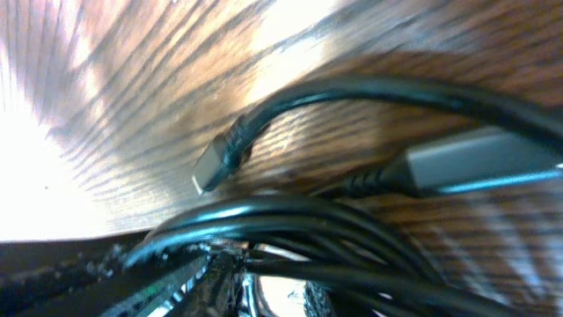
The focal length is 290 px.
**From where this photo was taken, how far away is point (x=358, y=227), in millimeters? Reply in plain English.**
The distance from the camera to point (x=358, y=227) is 71 mm.

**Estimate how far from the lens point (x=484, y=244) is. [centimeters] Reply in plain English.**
Point (x=484, y=244) is at a depth of 6.3 cm.

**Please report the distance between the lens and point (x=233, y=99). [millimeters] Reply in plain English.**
Looking through the camera, point (x=233, y=99) is about 80 mm away.

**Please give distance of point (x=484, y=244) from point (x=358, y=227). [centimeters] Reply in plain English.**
distance from point (x=484, y=244) to point (x=358, y=227) is roughly 2.7 cm

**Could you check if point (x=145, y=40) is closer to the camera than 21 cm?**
yes

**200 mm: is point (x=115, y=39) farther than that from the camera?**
no

